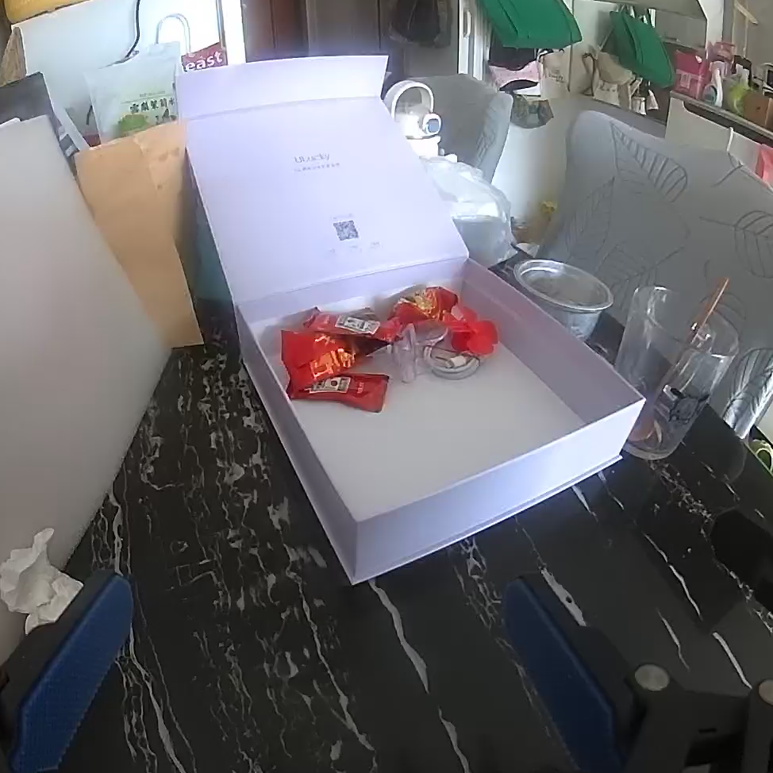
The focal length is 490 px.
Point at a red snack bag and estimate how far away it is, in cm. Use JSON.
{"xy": [338, 324], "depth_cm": 37.8}
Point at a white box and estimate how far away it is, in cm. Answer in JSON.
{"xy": [298, 152], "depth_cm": 41.4}
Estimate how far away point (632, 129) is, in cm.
49.3
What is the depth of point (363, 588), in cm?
26.5
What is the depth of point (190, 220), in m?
0.429
